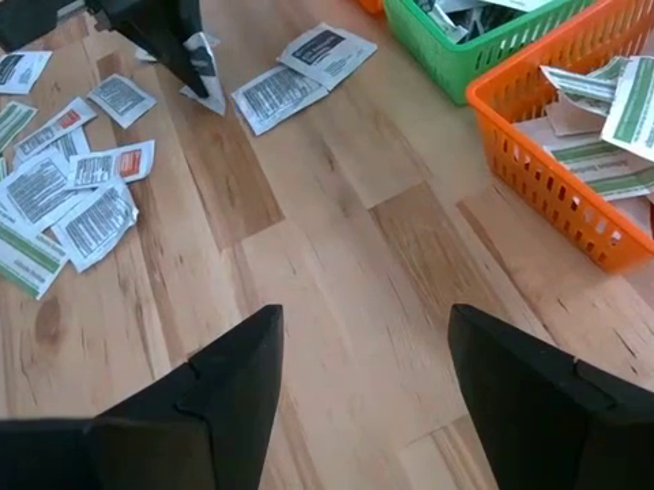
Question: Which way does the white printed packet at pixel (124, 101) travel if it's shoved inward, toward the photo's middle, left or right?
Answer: right

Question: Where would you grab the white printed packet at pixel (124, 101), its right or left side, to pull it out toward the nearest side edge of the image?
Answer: left

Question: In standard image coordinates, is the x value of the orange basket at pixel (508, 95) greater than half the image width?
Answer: yes

